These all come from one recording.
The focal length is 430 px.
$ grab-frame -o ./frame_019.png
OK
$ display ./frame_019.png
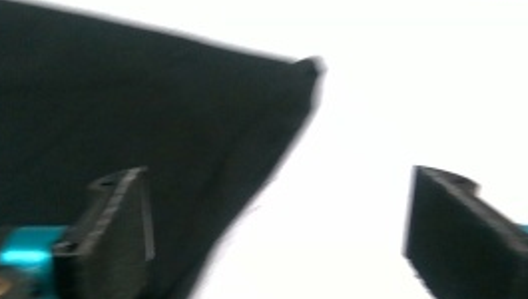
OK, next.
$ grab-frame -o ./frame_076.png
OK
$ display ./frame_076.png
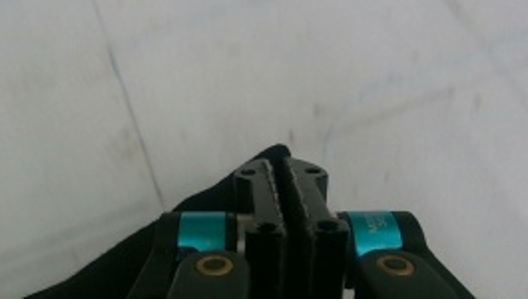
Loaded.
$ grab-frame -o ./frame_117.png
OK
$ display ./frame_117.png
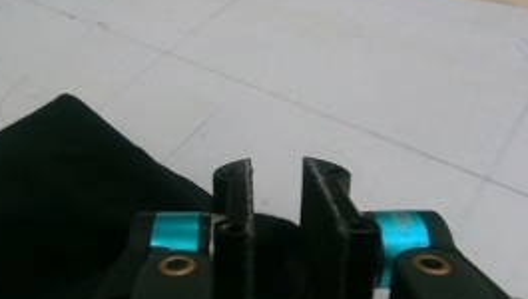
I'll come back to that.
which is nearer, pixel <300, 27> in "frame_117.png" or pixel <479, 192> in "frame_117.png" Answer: When pixel <300, 27> in "frame_117.png" and pixel <479, 192> in "frame_117.png" are compared by distance to the camera, the closer is pixel <479, 192> in "frame_117.png".
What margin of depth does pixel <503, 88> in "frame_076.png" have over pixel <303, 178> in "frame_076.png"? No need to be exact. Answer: Pixel <503, 88> in "frame_076.png" sits deeper in the scene than pixel <303, 178> in "frame_076.png", by 6 cm.
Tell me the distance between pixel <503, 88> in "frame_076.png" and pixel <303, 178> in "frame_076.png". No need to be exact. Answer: In the real scene, pixel <503, 88> in "frame_076.png" and pixel <303, 178> in "frame_076.png" are separated by 10 cm, point to point.
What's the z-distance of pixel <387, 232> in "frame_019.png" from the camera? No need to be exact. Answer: The range from the camera to pixel <387, 232> in "frame_019.png" is 21 cm.
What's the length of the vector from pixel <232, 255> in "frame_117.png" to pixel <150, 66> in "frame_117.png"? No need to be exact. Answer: The distance of pixel <232, 255> in "frame_117.png" from pixel <150, 66> in "frame_117.png" is about 23 cm.
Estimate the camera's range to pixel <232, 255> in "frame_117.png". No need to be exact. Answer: Seen from the camera, pixel <232, 255> in "frame_117.png" lies at a depth of 8 cm.
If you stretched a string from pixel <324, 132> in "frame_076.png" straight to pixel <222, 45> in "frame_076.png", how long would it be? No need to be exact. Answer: Taking depth into account, pixel <324, 132> in "frame_076.png" and pixel <222, 45> in "frame_076.png" are 5 cm apart.
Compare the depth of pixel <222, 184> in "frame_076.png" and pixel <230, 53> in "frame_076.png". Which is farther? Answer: Comparing pixel <230, 53> in "frame_076.png" and pixel <222, 184> in "frame_076.png", the more distant object is pixel <230, 53> in "frame_076.png".
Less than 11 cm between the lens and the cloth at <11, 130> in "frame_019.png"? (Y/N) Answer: N
